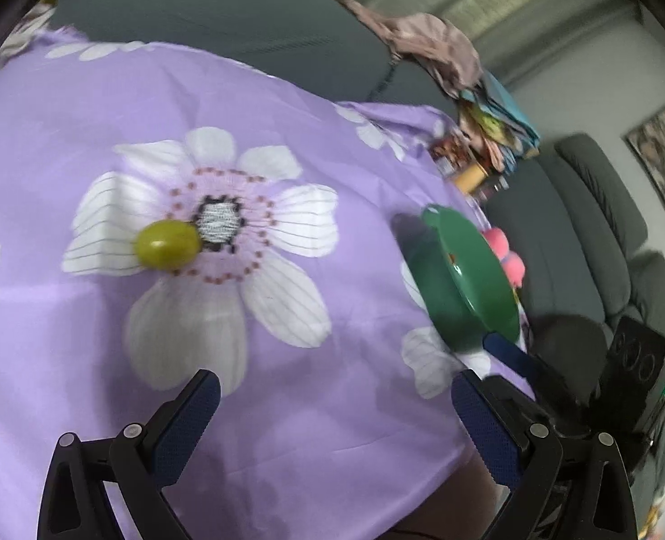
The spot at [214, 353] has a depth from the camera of 165 mm.
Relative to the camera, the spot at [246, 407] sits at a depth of 157 mm.
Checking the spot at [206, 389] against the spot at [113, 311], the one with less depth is the spot at [206, 389].
